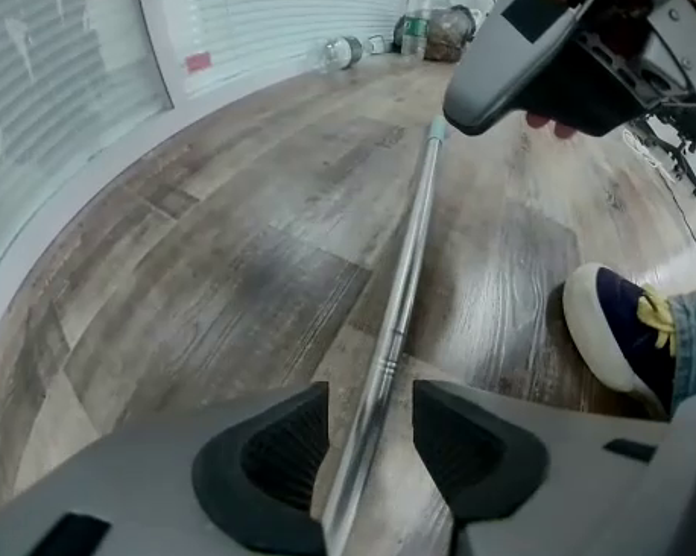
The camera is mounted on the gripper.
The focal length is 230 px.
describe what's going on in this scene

a gripper with black fingertips is lined up over a long pole lying on a wood-look floor, with another grey and black device held at the upper right. someone's foot in a sneaker is on the right side. there are glass panels with blinds along the left and a few bottles on the floor at the back.

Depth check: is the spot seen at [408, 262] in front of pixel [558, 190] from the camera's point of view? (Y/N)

Y

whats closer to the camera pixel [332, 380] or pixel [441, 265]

pixel [332, 380]

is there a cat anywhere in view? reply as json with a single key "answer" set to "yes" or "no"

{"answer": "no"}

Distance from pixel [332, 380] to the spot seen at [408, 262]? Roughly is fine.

about 10 centimeters

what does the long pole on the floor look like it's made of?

shiny metal

